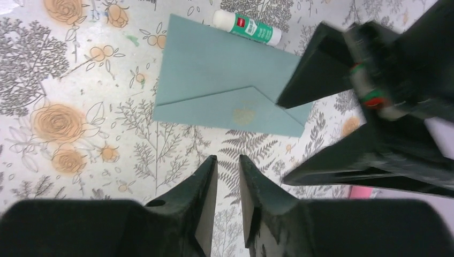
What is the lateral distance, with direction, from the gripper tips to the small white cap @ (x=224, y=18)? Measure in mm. 4 mm left.
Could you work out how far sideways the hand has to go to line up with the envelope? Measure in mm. 3 mm left.
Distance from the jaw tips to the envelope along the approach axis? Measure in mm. 142 mm.
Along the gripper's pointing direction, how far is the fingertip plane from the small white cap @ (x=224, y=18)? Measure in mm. 159 mm.
